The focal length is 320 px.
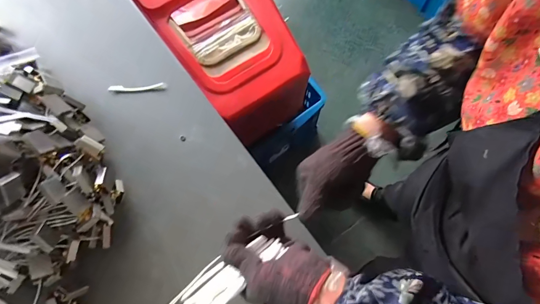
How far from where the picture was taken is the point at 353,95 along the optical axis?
120.3 cm

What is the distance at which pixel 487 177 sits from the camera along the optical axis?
26.0cm

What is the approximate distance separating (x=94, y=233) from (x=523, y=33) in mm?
549

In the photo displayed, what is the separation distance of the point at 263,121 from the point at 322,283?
758 millimetres

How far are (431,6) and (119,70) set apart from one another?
113.1cm

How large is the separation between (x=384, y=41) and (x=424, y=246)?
3.008 ft

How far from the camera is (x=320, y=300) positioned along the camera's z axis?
331 mm

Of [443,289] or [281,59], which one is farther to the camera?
[281,59]

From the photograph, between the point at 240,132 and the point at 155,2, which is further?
the point at 240,132

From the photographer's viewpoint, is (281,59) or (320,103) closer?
(281,59)

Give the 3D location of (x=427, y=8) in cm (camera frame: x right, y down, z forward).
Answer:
(59.4, -53.9, 121.1)

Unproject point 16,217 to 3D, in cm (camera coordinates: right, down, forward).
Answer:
(-31.9, 8.3, 40.6)

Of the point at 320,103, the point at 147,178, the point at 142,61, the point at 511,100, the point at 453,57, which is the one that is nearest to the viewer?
the point at 511,100

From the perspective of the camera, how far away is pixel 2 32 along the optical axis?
606 millimetres

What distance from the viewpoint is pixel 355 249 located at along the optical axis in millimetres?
1160

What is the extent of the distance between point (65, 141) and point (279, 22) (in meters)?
0.484

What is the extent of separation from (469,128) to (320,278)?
208 mm

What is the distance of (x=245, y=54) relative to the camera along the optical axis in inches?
28.19

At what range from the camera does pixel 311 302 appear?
33.0 cm

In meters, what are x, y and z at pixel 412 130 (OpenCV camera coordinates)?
(0.161, -0.024, 0.360)

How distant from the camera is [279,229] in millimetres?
411

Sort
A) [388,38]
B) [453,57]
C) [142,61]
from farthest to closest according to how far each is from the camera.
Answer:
[388,38] → [142,61] → [453,57]

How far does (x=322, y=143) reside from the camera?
125.7 cm
